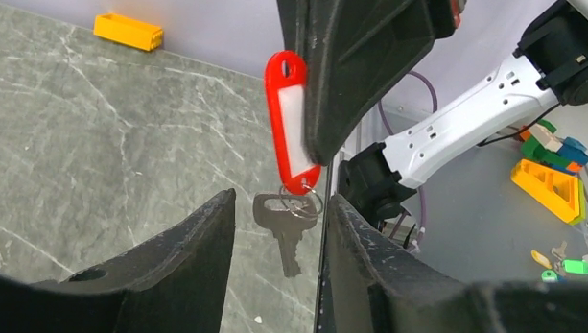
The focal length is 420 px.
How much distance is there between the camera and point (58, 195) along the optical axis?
0.547m

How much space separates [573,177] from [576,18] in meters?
0.527

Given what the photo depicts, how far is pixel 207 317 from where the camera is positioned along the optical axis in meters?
0.103

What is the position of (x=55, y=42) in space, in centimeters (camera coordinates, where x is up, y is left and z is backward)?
(21.0, 40.4, -69.1)

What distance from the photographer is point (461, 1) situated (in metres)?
0.170

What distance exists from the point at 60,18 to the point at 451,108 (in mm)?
708

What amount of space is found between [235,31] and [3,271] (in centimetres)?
50.5

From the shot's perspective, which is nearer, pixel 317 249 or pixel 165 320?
pixel 165 320

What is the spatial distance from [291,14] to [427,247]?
579mm

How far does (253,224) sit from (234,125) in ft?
0.603

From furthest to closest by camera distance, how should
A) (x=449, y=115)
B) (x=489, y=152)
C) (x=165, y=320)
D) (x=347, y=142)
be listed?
(x=489, y=152)
(x=347, y=142)
(x=449, y=115)
(x=165, y=320)

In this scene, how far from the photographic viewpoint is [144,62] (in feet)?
2.355

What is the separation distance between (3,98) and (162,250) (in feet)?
2.175

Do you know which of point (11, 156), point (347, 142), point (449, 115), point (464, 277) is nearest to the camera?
point (449, 115)

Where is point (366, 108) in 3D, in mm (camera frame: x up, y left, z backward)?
(22, -28, -159)

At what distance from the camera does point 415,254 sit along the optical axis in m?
0.643

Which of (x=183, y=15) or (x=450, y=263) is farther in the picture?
(x=183, y=15)

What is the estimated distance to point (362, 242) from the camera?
0.097 m

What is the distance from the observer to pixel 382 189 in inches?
20.41

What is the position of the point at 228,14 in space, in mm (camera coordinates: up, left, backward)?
(266, 114, -717)

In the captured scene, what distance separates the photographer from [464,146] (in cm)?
47.6

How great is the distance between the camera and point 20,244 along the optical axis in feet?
1.644

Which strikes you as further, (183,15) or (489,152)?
(489,152)
